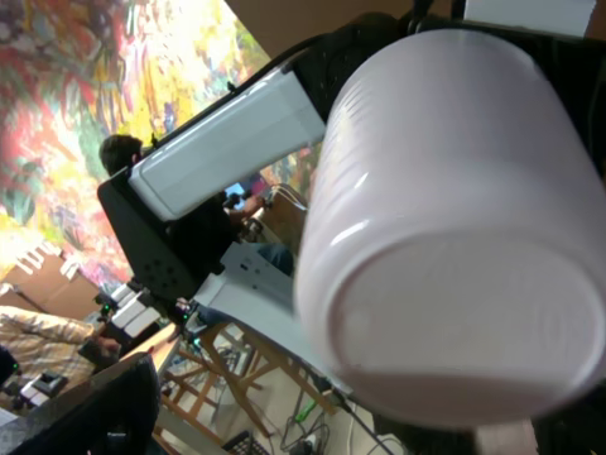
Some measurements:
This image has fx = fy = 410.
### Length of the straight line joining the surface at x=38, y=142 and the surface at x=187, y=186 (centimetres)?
309.0 centimetres

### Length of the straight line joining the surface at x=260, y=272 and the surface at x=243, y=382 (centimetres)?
188.0 centimetres

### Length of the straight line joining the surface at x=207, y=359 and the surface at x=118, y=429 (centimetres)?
216.4 centimetres

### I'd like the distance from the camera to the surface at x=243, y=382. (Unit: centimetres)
212.5 centimetres

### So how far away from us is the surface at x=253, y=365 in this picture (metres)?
2.520 metres

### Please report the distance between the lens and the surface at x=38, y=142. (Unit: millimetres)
2880 millimetres

